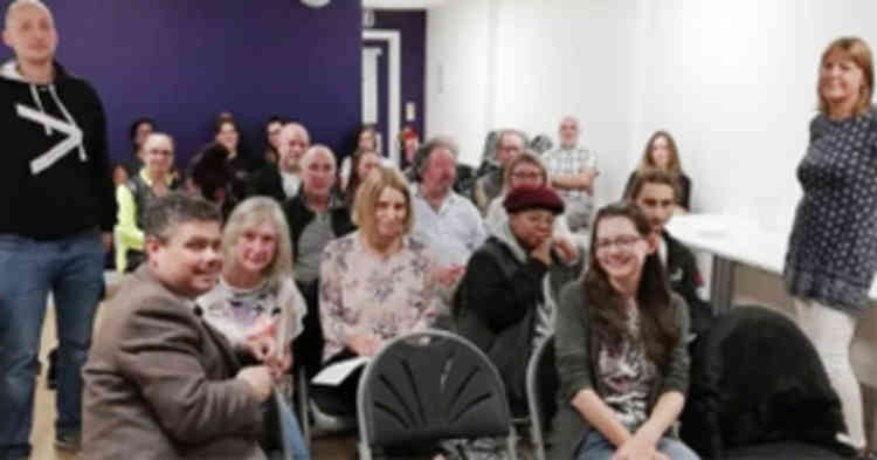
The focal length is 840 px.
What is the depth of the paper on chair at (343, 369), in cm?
260.7
